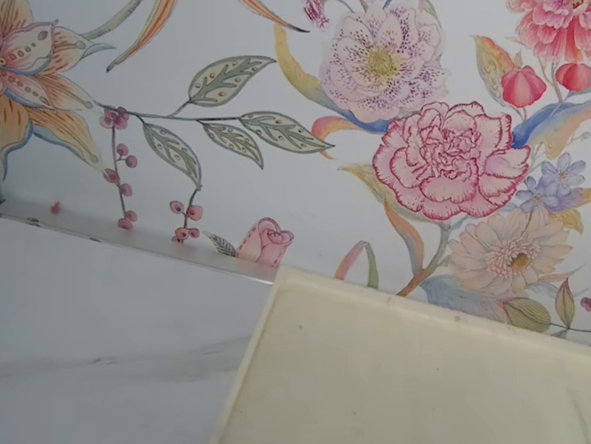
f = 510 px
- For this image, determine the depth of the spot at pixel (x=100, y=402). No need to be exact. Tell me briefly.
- The distance between the lens and the spot at pixel (x=100, y=402) is 45 centimeters.
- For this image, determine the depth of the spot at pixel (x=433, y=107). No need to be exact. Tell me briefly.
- The distance between the lens and the spot at pixel (x=433, y=107) is 48 centimeters.
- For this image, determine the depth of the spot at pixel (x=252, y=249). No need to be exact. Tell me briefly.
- The distance between the lens and the spot at pixel (x=252, y=249) is 61 centimeters.
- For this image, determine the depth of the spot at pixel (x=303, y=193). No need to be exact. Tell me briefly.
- The distance between the lens and the spot at pixel (x=303, y=193) is 56 centimeters.
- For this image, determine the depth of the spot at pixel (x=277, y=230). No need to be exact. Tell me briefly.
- The distance between the lens and the spot at pixel (x=277, y=230) is 59 centimeters.
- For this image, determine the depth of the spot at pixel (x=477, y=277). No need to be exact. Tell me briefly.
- The distance between the lens and the spot at pixel (x=477, y=277) is 56 centimeters.
